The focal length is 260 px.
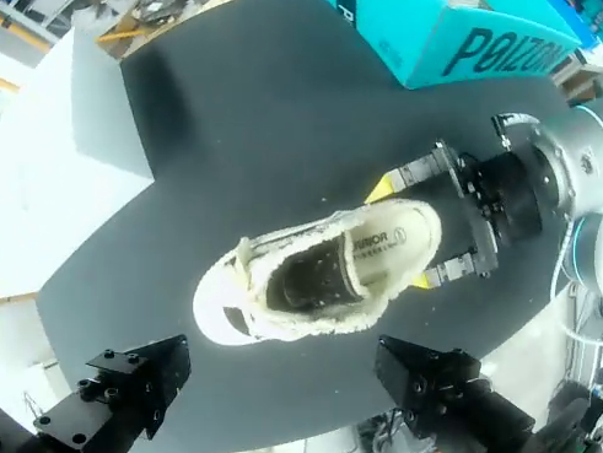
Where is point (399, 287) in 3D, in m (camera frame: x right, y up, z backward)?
(0.085, -0.051, -0.206)

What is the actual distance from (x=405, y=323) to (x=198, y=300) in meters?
0.23

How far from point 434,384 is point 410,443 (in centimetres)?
107.2

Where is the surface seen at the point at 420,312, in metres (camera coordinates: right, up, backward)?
(0.139, -0.096, -0.266)

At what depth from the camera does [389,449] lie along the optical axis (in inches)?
26.68

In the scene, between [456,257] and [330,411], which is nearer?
[456,257]

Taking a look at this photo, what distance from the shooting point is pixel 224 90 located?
0.979ft

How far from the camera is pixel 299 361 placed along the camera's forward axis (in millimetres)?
268

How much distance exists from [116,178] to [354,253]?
27.0cm

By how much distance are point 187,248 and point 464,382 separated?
0.962 ft

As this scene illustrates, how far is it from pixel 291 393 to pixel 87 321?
1.089 ft

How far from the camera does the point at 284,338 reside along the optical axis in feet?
0.64

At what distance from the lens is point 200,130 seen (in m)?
0.29

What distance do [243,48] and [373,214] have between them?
0.979 ft

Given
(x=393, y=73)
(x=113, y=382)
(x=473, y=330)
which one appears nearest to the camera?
(x=113, y=382)

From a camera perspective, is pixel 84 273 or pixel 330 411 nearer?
pixel 330 411

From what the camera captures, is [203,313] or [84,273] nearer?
[203,313]

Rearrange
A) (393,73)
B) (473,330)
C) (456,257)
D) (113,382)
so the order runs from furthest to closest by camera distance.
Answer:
1. (393,73)
2. (473,330)
3. (456,257)
4. (113,382)

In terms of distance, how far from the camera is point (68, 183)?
0.18 metres

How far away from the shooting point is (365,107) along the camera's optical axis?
0.943ft

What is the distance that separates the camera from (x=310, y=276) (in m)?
0.21

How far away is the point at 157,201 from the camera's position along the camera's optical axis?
0.29 meters

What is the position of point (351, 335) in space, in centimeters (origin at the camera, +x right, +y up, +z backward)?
(5.8, -12.1, -26.8)
